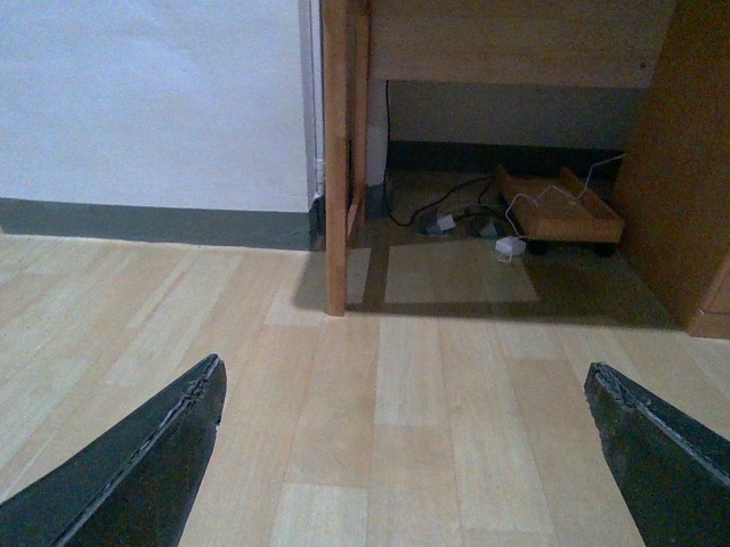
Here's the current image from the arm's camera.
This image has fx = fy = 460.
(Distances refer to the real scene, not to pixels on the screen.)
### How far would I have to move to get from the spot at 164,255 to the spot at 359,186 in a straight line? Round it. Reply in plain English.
Approximately 57 cm.

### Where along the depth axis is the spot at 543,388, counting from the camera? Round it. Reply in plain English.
That's 80 cm.

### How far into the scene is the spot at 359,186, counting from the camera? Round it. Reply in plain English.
Roughly 133 cm.

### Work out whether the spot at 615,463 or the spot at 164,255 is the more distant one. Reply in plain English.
The spot at 164,255 is the more distant one.

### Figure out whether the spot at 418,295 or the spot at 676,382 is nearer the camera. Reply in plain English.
The spot at 676,382.

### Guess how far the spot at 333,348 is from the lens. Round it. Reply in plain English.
89 cm or so.

